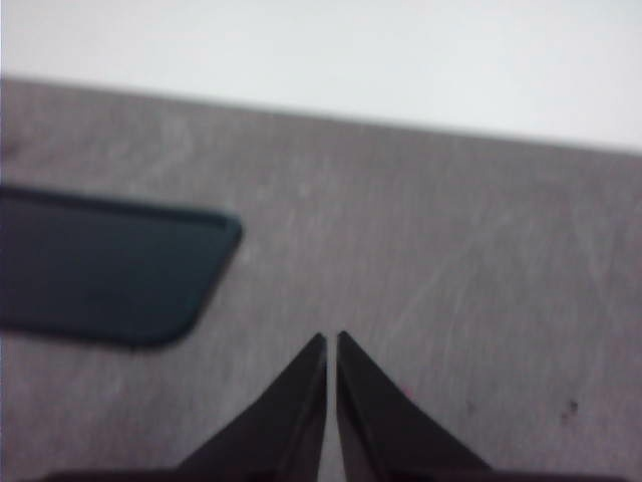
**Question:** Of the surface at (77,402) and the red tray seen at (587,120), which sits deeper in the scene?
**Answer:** I can't answer that: there isn't a red tray in the photo.

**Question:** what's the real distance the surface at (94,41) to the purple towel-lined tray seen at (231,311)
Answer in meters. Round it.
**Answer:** I can't tell, because I don't see any purple towel-lined tray.

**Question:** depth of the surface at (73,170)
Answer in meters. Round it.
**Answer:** It's about 0.45m away.

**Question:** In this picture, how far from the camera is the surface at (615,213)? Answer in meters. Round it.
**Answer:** It's 0.50m away.

